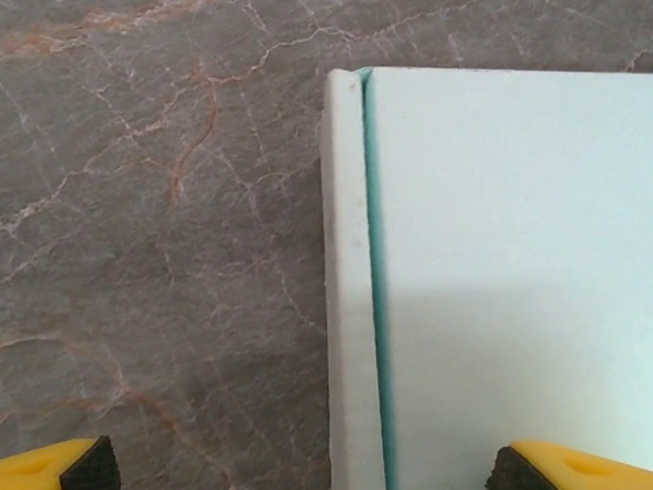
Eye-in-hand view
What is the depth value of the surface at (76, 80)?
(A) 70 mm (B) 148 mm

B

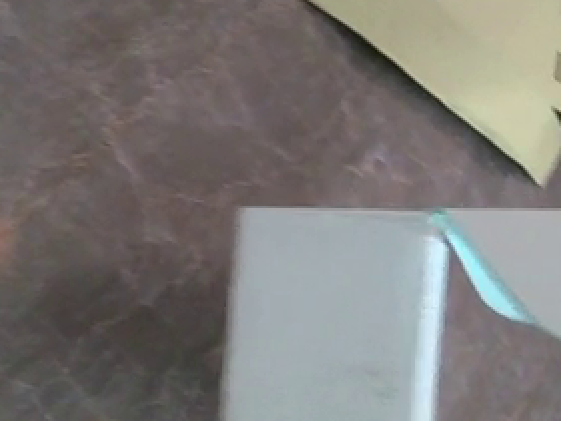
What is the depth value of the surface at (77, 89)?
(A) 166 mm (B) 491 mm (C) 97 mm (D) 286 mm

D

